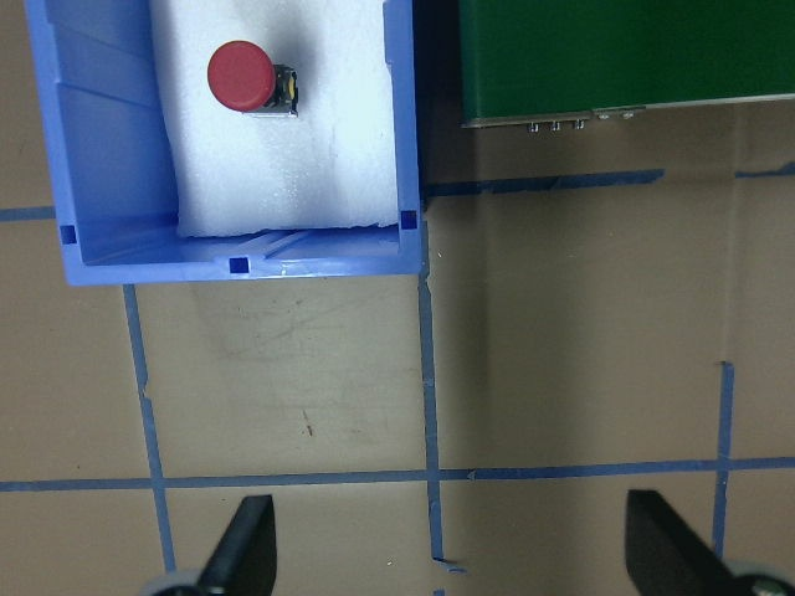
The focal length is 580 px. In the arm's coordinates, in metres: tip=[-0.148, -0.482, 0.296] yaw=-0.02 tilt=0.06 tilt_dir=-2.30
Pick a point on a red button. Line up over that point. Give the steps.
Red button: pixel (241, 75)
Spot straight below the gripper: (434, 311)
Gap right in the image ≈ -0.108 m
Gap up in the image ≈ 0.159 m
Image right, in the arm's axes = (cos(yaw), sin(yaw)) = (cos(-0.02), sin(-0.02)) = (1.000, -0.020)
Image up, in the arm's axes = (-sin(yaw), cos(yaw)) = (0.020, 1.000)
Move = gap right × image right + gap up × image up = -0.108 × (1.000, -0.020) + 0.159 × (0.020, 1.000) = (-0.105, 0.161) m
New position = tip + move = (-0.148, -0.482) + (-0.105, 0.161) = (-0.253, -0.321) m
Length of the move = √((-0.105)² + 0.161²) = 0.192 m
Lined up to begin with (within 0.02 m)? 0.192 ≥ 0.02, so no
